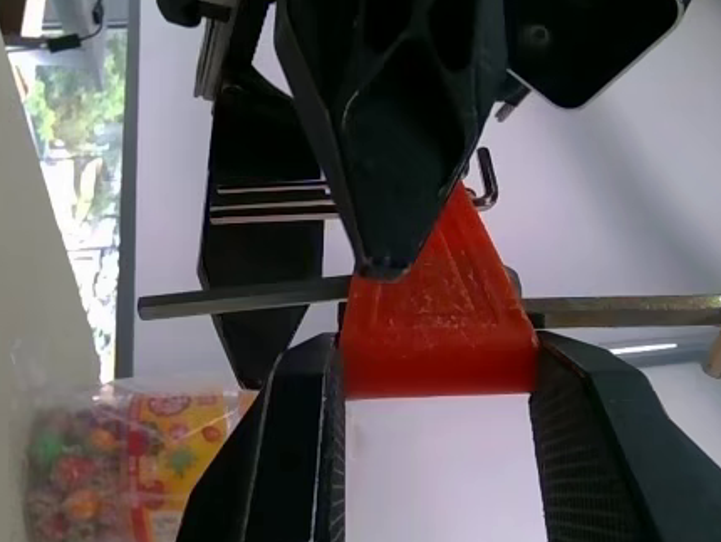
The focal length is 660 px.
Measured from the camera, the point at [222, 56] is 137 mm away.
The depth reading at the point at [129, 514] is 477 mm.
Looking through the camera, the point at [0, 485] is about 449 mm away.
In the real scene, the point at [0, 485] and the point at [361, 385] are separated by 459 mm, point to point.
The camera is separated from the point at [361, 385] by 94 mm.
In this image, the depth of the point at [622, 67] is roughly 142 mm.
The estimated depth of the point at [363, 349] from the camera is 93 mm.
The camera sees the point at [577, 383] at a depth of 78 mm.
